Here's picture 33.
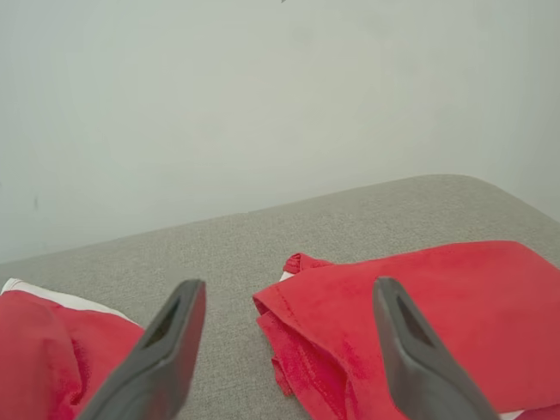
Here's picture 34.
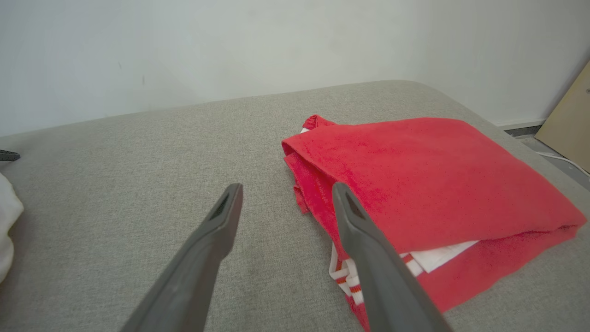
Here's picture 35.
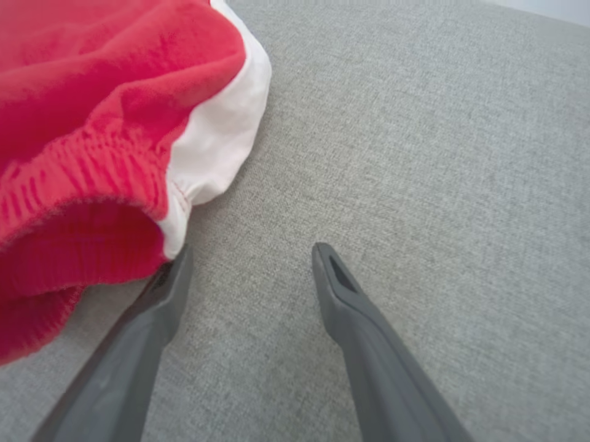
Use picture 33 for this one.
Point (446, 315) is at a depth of 23.4 cm.
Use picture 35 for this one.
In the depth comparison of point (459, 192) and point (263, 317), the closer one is point (263, 317).
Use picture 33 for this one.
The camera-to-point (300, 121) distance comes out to 59.9 cm.
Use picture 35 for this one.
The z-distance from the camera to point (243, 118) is 10.6 cm.
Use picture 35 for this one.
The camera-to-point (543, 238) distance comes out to 11.2 cm.
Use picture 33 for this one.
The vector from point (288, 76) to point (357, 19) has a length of 11.4 cm.
